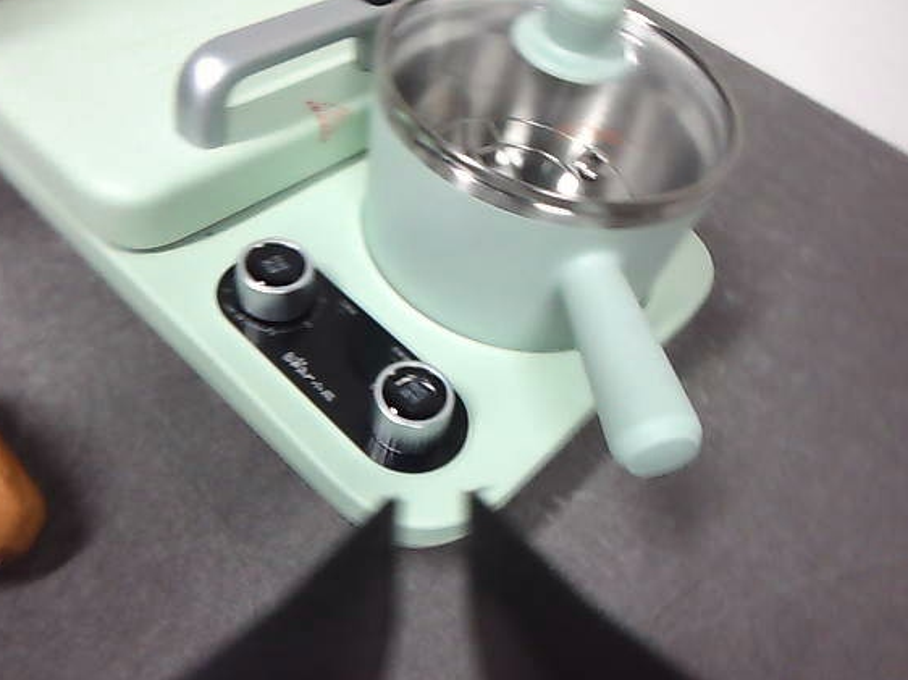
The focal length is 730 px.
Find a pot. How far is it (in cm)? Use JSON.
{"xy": [569, 214], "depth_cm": 27.1}
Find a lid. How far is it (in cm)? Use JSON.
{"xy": [605, 79], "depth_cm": 29.0}
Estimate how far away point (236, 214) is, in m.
0.36
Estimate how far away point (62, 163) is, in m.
0.32
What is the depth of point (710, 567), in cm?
35.0
